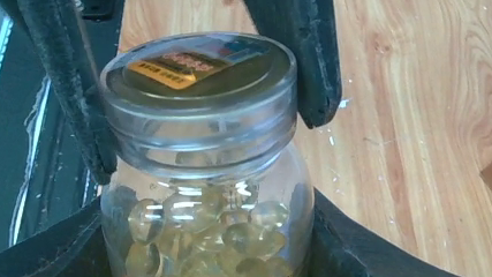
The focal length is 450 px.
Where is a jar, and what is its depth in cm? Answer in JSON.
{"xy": [206, 202], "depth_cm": 9.1}
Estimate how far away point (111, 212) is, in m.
0.097
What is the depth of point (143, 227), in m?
0.092
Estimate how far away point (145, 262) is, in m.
0.094
